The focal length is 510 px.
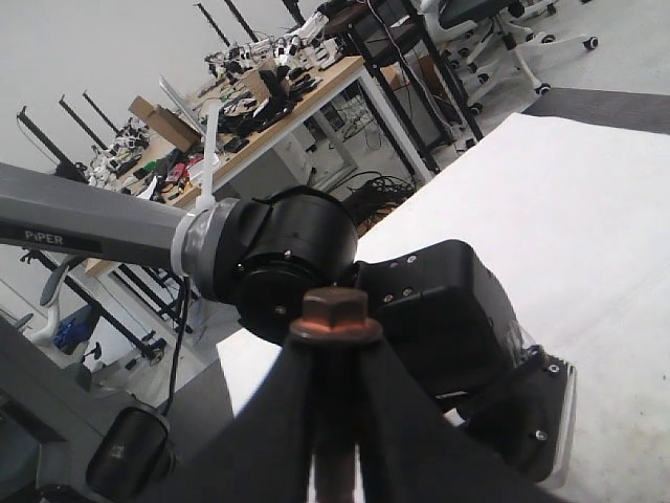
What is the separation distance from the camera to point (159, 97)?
417.0cm

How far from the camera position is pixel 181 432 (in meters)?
0.687

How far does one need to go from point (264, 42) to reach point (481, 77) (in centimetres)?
121.5

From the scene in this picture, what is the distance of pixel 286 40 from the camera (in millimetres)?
2034

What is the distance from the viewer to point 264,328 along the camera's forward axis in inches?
11.46

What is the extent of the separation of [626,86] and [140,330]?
2654 mm

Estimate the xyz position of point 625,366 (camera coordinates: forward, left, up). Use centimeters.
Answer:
(39.9, -22.4, -10.7)

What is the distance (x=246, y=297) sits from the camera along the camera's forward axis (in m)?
0.281

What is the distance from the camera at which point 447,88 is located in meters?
2.444

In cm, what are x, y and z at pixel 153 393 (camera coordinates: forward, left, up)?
(241.0, 85.1, -77.5)

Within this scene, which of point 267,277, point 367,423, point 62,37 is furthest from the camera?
point 62,37

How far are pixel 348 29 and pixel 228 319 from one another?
1.474 m

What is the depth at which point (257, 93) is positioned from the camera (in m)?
2.001

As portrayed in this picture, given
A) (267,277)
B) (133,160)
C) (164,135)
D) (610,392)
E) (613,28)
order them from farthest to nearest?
(133,160) → (613,28) → (164,135) → (610,392) → (267,277)

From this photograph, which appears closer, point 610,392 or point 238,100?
point 610,392

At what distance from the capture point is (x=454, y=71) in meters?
3.076

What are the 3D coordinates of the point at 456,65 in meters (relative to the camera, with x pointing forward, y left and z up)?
(3.197, -0.754, 1.006)

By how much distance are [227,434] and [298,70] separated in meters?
2.049

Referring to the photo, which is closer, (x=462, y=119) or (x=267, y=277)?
(x=267, y=277)

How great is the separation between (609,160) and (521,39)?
245.2cm

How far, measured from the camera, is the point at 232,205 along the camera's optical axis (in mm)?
305

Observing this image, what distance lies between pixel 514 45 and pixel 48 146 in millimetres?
2313

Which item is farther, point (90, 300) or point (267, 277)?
point (90, 300)
